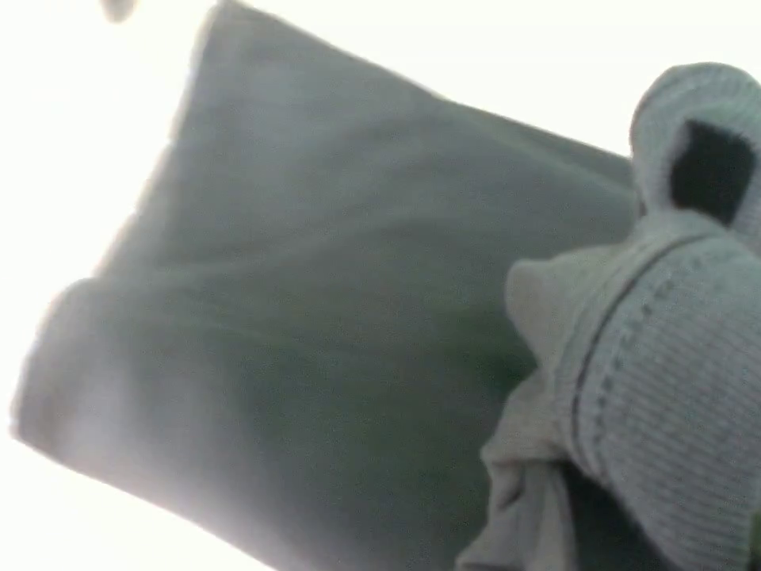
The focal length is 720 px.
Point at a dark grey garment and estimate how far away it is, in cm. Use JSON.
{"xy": [277, 365], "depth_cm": 30.5}
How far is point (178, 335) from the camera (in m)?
0.315
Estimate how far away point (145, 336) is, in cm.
31.6
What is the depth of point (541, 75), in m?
0.332
